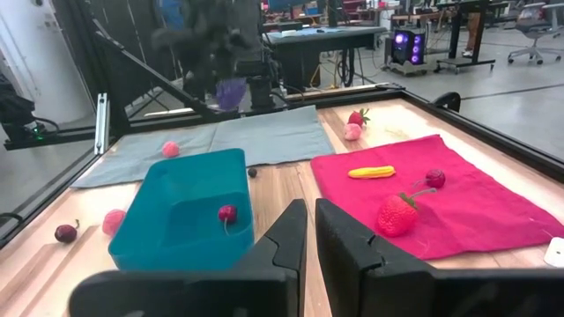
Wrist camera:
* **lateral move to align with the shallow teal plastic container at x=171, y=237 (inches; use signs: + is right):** -5.7
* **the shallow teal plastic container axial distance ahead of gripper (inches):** 7.7
